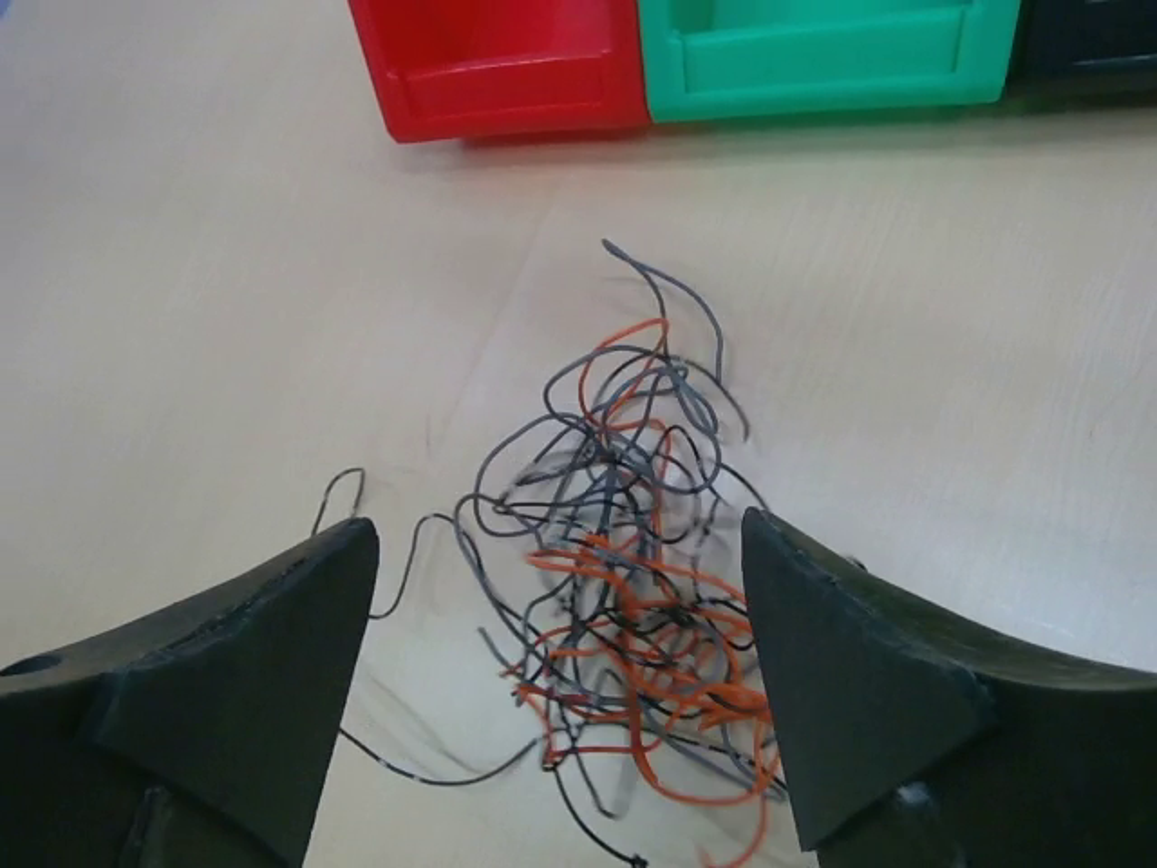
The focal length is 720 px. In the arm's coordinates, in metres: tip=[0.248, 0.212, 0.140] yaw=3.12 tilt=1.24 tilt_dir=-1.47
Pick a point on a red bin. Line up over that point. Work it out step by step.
Red bin: at (460, 67)
Going straight down, the gripper lands at: (677, 598)
Gap right in the picture ≈ -0.066 m
Gap up in the picture ≈ 0.210 m
Picture right, in the arm's axes = (cos(yaw), sin(yaw)) = (cos(3.12), sin(3.12)) = (-1.000, 0.022)
Picture up, in the arm's axes = (-sin(yaw), cos(yaw)) = (-0.022, -1.000)
Move = gap right × picture right + gap up × picture up = -0.066 × (-1.000, 0.022) + 0.210 × (-0.022, -1.000) = (0.061, -0.211) m
New position = tip + move = (0.248, 0.212) + (0.061, -0.211) = (0.309, 0.001) m
Distance to move = √(0.061² + (-0.211)²) = 0.220 m
Lined up to begin with (within 0.02 m)? 0.220 ≥ 0.02, so no
